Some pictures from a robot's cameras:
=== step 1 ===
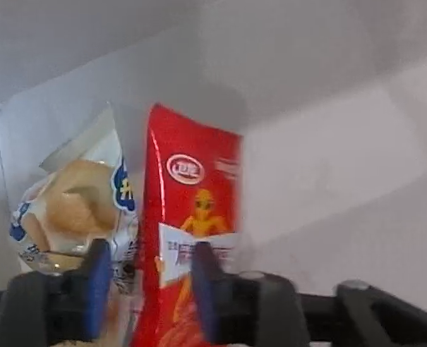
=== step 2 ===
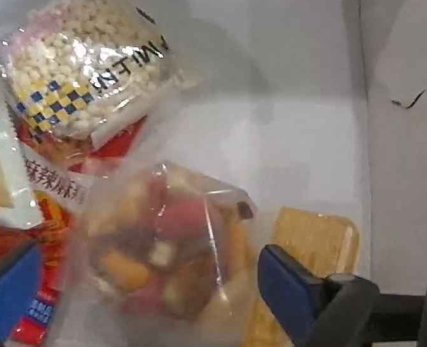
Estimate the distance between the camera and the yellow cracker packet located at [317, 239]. 19.9 centimeters
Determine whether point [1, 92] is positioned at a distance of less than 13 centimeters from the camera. No
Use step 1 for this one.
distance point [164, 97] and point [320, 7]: 10.0 centimeters
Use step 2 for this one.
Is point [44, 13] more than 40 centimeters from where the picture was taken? No
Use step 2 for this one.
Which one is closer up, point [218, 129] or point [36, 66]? Point [36, 66]
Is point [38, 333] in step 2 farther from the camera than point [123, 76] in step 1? No
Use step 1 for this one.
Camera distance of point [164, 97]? 25.3 centimeters
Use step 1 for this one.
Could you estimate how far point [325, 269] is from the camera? 22.6 centimeters
